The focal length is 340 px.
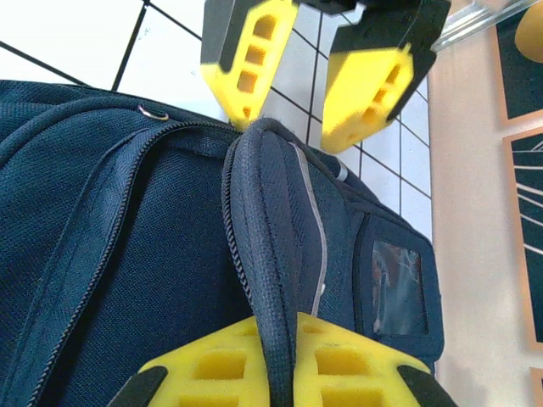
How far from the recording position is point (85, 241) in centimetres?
12.7

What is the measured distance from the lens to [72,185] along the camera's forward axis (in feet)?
0.43

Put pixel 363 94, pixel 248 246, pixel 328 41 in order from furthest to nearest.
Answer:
pixel 328 41
pixel 363 94
pixel 248 246

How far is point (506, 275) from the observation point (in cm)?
48.5

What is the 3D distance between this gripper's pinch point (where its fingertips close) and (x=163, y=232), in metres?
0.07

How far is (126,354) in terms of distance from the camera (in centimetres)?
12.0

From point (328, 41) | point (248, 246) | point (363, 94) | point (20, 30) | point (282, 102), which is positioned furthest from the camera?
point (328, 41)

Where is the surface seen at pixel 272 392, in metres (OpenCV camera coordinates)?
(0.000, 0.034, 0.062)

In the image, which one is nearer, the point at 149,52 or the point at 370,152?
the point at 149,52

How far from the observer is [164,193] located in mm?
140

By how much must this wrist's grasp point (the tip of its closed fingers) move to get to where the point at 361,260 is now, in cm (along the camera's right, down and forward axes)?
(6.7, 0.7, 16.6)

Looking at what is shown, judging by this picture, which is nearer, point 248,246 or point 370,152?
point 248,246

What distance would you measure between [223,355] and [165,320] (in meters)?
0.07

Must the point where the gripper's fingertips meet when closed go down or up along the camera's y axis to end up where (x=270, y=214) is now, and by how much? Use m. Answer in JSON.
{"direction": "up", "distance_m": 0.033}

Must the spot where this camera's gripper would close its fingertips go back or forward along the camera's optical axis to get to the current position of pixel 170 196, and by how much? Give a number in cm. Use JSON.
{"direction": "forward", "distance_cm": 4.8}

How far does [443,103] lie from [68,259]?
2.324 ft

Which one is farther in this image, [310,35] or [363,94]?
[310,35]

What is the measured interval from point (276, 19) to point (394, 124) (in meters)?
0.44

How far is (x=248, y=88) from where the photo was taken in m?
0.15

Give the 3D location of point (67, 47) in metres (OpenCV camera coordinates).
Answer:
(-0.143, -0.112, 0.232)

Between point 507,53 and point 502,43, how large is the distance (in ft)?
0.09

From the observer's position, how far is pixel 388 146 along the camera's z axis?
1.650ft

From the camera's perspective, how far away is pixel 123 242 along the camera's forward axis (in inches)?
5.04

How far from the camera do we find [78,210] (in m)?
0.13

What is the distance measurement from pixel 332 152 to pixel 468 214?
470mm

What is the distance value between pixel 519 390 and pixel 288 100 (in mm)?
475

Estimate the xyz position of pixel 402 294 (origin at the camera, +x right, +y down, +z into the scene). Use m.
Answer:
(0.115, 0.077, 0.293)
